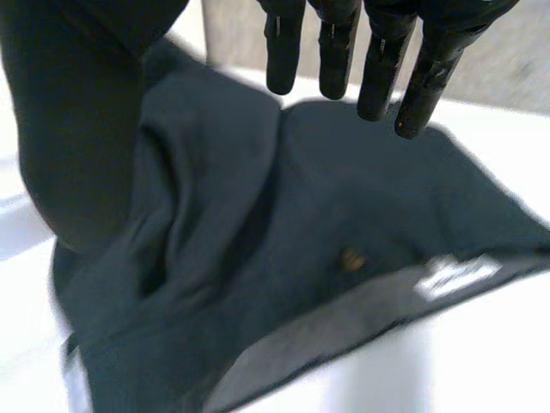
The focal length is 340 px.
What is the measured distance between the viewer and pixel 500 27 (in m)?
0.600

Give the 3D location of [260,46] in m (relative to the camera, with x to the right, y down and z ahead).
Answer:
(-0.029, -0.415, 0.894)

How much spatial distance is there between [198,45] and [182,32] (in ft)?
0.218

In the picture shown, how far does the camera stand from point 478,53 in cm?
63.4

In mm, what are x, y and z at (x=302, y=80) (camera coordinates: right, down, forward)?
(75, -306, 841)

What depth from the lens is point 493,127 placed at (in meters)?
0.587

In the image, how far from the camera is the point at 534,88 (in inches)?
24.07

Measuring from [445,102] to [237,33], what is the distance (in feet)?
1.853

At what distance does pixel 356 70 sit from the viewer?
77.9 cm

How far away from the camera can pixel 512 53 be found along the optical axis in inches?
23.88

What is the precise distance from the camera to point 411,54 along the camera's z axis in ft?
2.292

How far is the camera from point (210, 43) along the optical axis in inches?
38.81

